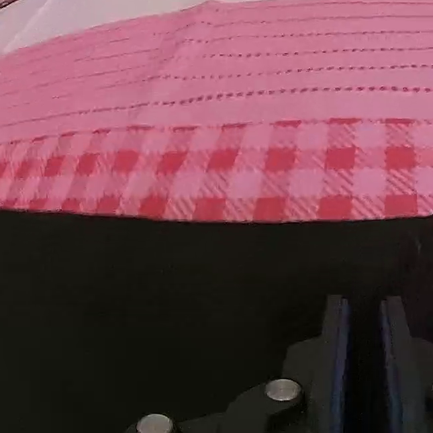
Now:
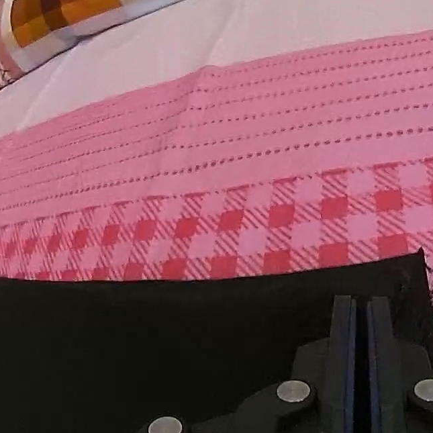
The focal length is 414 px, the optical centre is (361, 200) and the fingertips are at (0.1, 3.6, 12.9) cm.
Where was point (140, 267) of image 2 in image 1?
[116, 201]
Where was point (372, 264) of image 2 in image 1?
[377, 223]
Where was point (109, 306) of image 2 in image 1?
[80, 243]
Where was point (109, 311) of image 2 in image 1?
[81, 249]
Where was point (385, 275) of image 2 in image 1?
[392, 241]
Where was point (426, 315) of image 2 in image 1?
out of view
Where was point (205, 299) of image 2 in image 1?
[189, 245]
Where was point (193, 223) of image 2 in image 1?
[180, 158]
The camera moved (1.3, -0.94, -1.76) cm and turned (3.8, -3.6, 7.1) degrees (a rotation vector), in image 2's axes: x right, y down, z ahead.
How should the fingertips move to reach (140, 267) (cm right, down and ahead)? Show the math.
Match in image 1: (116, 201)
Lens distortion: too large to triangulate
Estimated depth: about 18.6 cm
Right of the camera: about -11.2 cm
Down from the camera: about 3.4 cm
Offset = (right, down, depth) - fingertips = (-11.2, 3.4, 18.6) - (0.1, 3.6, 12.9) = (-11.3, -0.2, 5.7) cm
Between the fingers? no
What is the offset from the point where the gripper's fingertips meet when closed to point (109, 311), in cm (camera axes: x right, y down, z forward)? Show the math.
Match in image 1: (81, 249)
Lens distortion: too large to triangulate
Estimated depth: about 16.3 cm
Right of the camera: about -11.8 cm
Down from the camera: about 5.2 cm
Offset = (right, down, depth) - fingertips = (-11.8, 5.2, 16.3) - (0.1, 3.6, 12.9) = (-11.9, 1.6, 3.4) cm
Between the fingers? no
